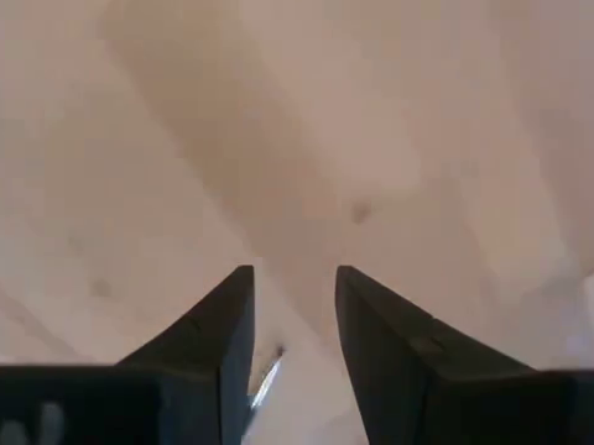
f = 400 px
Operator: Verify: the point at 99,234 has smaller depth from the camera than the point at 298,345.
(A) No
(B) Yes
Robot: (B) Yes
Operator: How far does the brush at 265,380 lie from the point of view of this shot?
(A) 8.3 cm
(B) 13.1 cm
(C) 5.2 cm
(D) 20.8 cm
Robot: (D) 20.8 cm
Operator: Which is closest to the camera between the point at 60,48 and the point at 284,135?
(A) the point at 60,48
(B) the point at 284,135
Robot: (A) the point at 60,48
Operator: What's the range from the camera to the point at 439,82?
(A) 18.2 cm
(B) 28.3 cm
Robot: (A) 18.2 cm
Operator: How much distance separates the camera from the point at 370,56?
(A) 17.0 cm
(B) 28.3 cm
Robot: (A) 17.0 cm
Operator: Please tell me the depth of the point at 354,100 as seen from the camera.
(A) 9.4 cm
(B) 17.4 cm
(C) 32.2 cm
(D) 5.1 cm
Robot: (B) 17.4 cm
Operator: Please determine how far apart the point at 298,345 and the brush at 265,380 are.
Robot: 2.6 cm.
